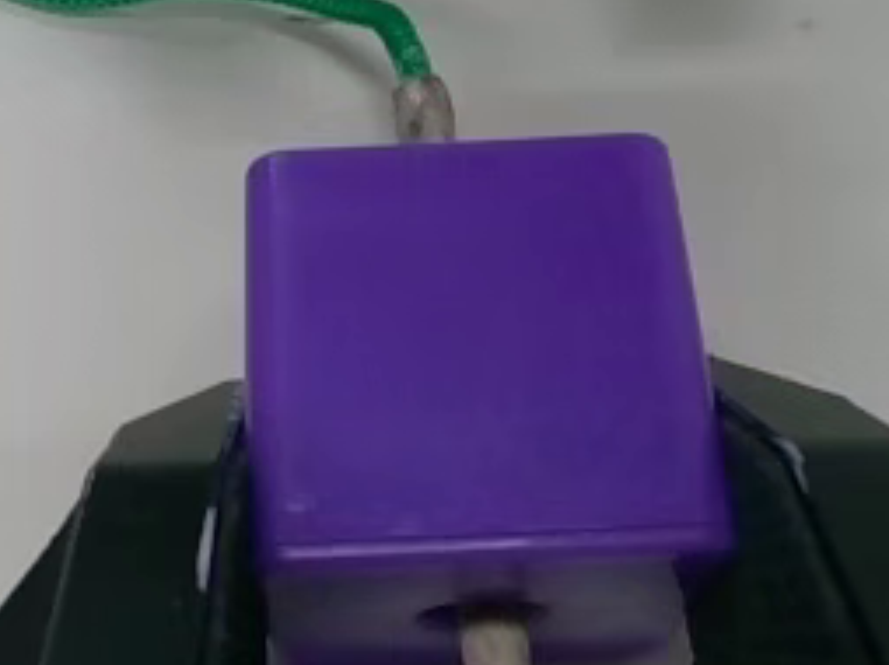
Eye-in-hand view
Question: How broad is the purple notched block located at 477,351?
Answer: 2.8 cm.

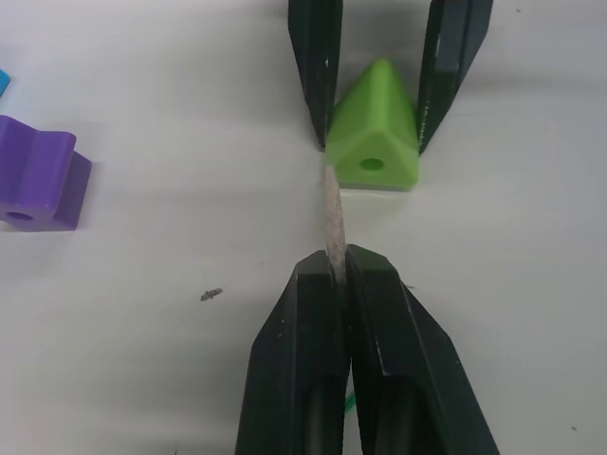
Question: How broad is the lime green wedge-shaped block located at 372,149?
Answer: 2.6 cm.

